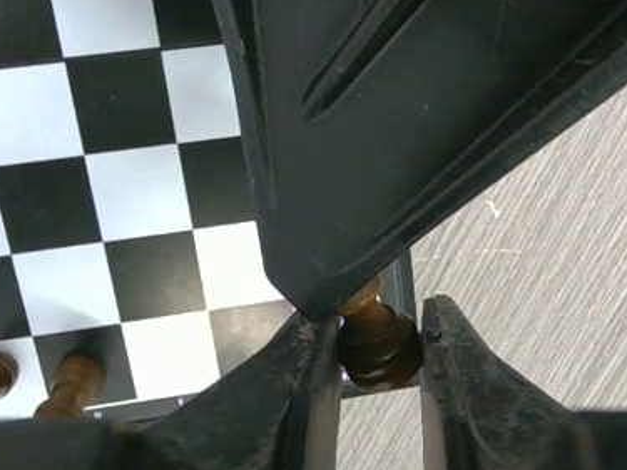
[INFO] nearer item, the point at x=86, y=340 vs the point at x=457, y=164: point at x=457, y=164
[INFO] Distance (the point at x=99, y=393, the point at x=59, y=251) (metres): 0.056
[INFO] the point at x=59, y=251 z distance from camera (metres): 0.265
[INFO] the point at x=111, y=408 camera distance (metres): 0.284
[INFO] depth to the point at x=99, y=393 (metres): 0.279
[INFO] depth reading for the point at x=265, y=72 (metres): 0.100
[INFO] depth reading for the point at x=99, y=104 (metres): 0.251
